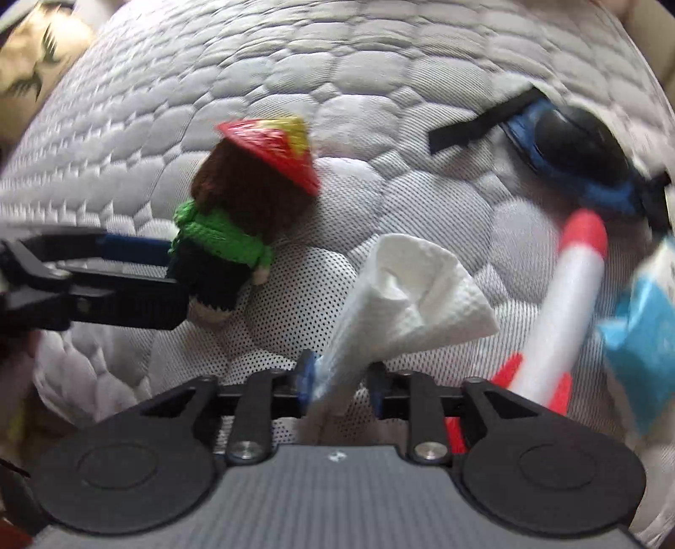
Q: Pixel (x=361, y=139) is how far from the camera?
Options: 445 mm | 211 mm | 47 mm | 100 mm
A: 211 mm
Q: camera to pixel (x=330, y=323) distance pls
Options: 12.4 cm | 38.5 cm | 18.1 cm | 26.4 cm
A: 18.1 cm
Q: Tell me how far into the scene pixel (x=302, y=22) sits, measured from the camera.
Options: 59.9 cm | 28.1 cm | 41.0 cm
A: 28.1 cm
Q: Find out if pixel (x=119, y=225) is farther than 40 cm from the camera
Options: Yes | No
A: No
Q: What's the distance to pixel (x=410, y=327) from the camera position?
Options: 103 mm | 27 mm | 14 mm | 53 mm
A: 103 mm
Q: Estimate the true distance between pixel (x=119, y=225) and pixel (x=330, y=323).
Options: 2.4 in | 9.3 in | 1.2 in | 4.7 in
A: 9.3 in
